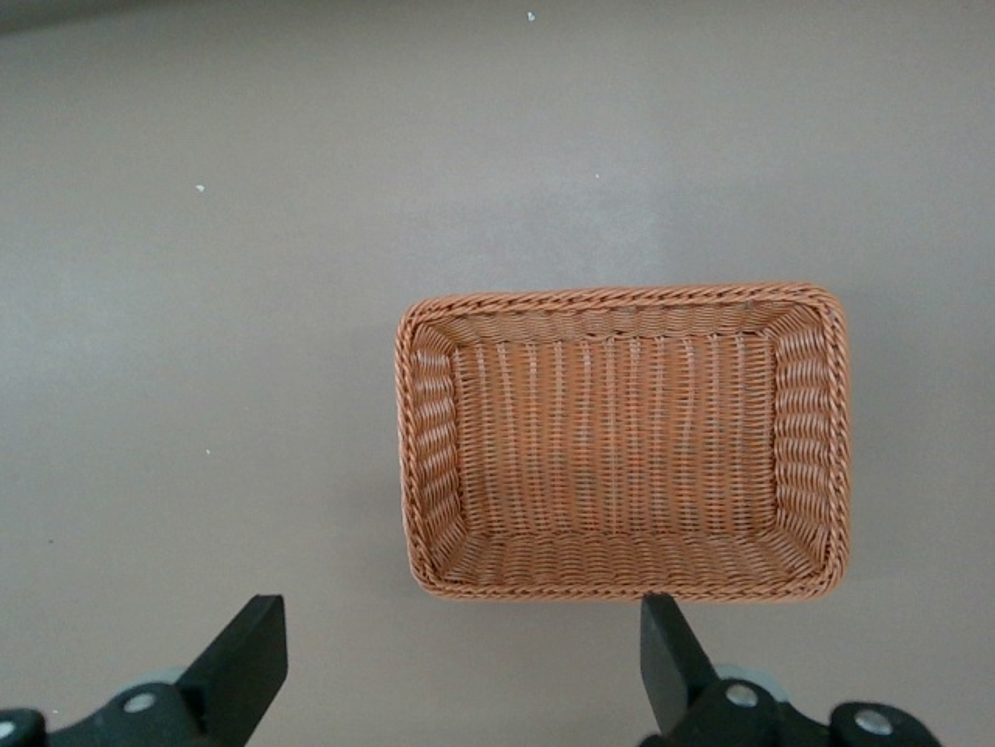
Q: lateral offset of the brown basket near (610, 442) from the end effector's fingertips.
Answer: 102 mm to the right or so.
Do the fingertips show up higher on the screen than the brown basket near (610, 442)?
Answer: No.
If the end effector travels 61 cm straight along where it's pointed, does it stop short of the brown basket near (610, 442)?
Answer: No.
